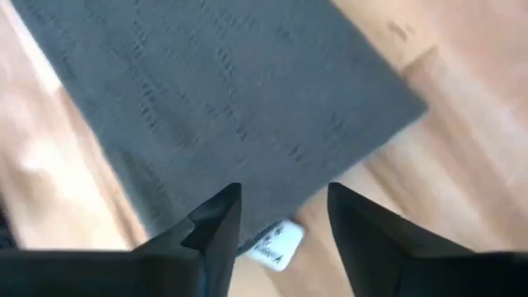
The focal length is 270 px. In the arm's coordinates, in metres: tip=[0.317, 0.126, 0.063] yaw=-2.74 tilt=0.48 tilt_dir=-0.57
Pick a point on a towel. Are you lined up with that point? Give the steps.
Towel: at (223, 91)
Going straight down, the gripper lands at: (308, 182)
Gap right in the image ≈ -0.061 m
Gap up in the image ≈ 0.063 m
Image right, in the arm's axes = (cos(yaw), sin(yaw)) = (cos(-2.74), sin(-2.74)) = (-0.920, -0.391)
Image up, in the arm's axes = (-sin(yaw), cos(yaw)) = (0.391, -0.920)
Move = gap right × image right + gap up × image up = -0.061 × (-0.920, -0.391) + 0.063 × (0.391, -0.920) = (0.081, -0.034) m
Goal = tip + move = (0.317, 0.126) + (0.081, -0.034) = (0.398, 0.092) m
Distance to move = √(0.081² + (-0.034)²) = 0.088 m
Lined up (within 0.02 m)? 0.088 ≥ 0.02, so no
